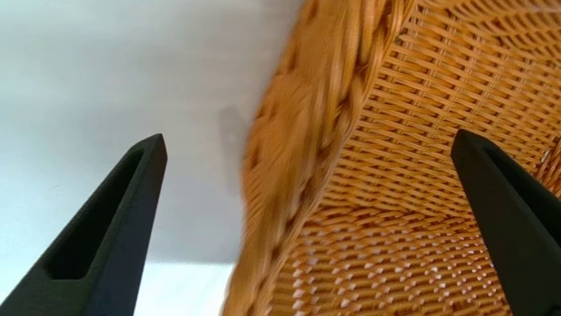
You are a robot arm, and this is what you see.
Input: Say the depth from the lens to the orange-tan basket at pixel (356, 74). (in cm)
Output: 10.7
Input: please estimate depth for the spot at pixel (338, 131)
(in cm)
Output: 11.3
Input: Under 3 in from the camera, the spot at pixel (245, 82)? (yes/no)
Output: No
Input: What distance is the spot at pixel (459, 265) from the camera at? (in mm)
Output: 250
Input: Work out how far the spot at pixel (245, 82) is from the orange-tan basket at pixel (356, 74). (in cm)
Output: 9.6
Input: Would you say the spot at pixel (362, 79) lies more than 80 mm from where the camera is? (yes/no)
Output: Yes
